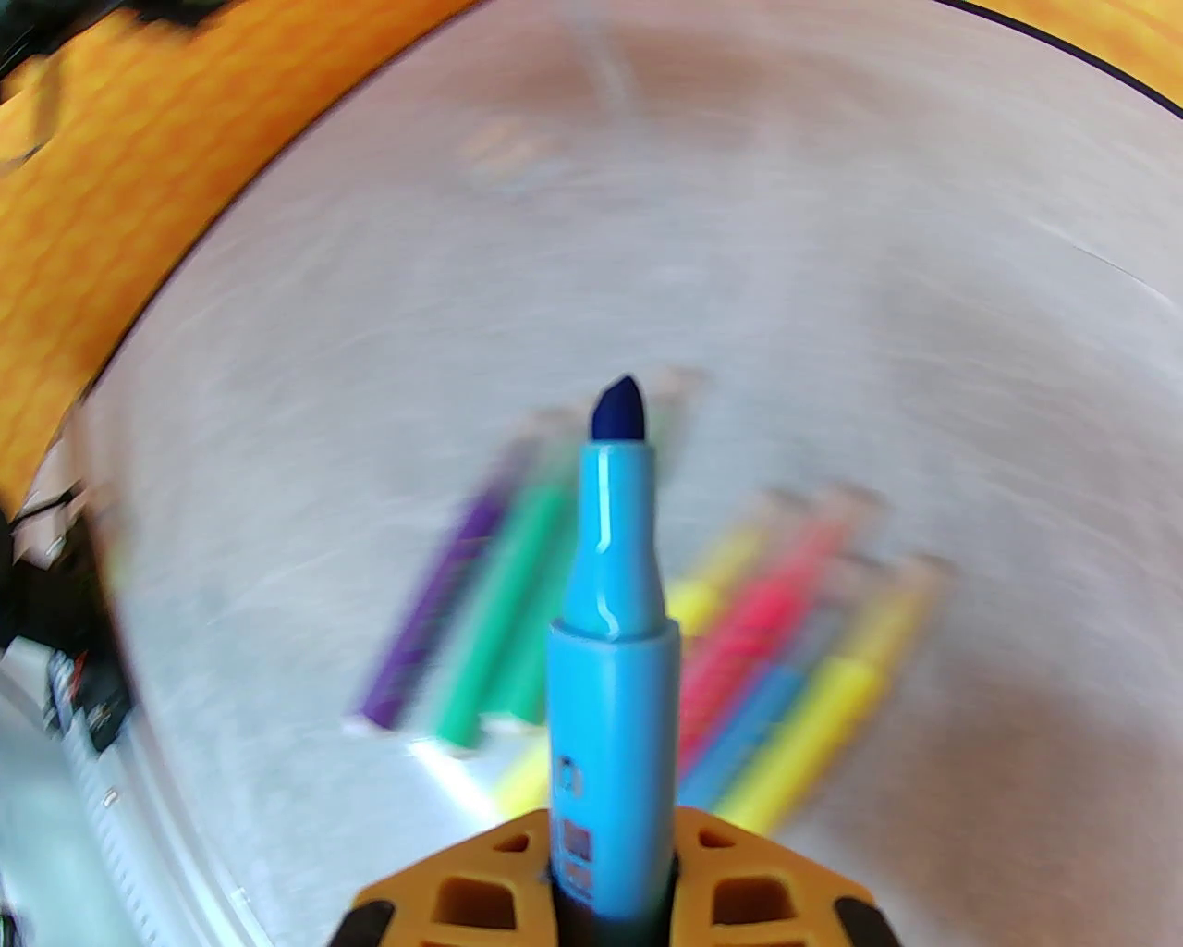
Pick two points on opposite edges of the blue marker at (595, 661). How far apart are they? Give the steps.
Real size ≈ 1.4 cm
Edges: (547, 661), (678, 661)
Size in the image = 678 − 547 = 131 px
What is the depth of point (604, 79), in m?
0.33
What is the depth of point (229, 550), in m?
0.27
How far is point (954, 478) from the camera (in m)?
0.18
